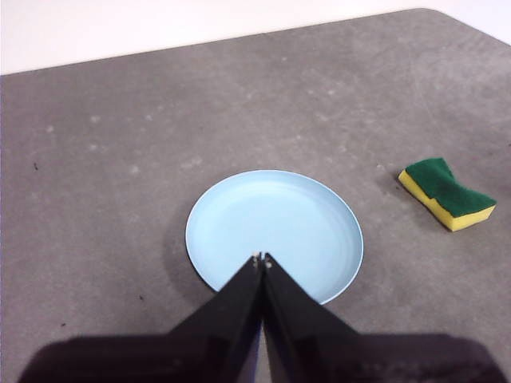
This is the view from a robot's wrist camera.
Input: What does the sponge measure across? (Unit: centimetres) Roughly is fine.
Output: 5
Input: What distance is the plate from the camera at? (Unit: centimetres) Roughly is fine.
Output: 44
